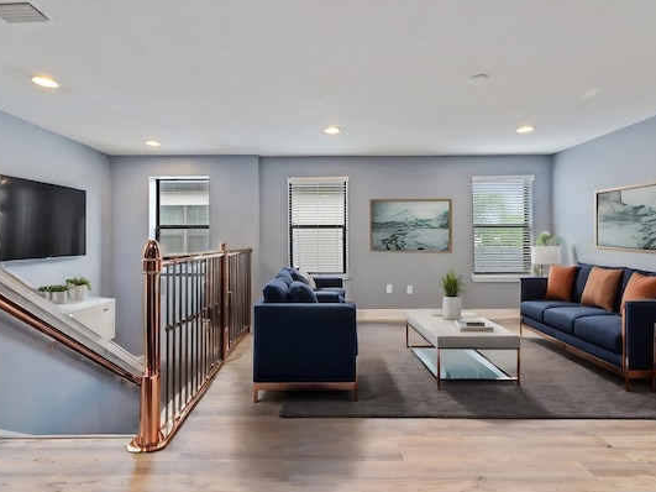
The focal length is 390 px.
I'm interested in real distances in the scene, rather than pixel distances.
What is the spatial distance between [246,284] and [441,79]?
3628 millimetres

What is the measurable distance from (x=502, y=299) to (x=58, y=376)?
5.53 m

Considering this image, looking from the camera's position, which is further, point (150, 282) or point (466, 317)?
point (466, 317)

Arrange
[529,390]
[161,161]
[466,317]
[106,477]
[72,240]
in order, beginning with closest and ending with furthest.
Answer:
[106,477]
[529,390]
[466,317]
[72,240]
[161,161]

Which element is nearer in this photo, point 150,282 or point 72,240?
point 150,282

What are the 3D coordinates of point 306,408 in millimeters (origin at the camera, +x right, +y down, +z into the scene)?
(-154, 1166, 2854)

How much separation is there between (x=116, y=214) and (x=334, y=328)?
434cm

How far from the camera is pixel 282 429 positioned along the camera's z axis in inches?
101

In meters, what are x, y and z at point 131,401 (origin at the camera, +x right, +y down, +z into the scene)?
(-1.94, 1.52, 3.86)

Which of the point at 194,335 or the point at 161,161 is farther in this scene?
the point at 161,161

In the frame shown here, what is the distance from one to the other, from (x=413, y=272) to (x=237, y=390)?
3.45 m

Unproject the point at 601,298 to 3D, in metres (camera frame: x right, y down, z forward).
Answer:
(2.83, 0.54, 4.17)

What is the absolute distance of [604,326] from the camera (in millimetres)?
3445

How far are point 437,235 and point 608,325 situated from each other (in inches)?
108

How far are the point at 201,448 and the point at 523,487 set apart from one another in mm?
1732

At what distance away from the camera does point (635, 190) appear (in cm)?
431

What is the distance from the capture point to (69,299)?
14.7 ft

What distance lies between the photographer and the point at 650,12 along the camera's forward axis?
216cm

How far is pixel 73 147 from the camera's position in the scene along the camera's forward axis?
4.82 meters

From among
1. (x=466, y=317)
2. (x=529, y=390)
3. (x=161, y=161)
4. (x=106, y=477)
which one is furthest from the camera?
(x=161, y=161)

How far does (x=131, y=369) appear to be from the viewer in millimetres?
3459

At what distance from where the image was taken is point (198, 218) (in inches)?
236

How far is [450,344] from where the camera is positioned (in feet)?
10.6
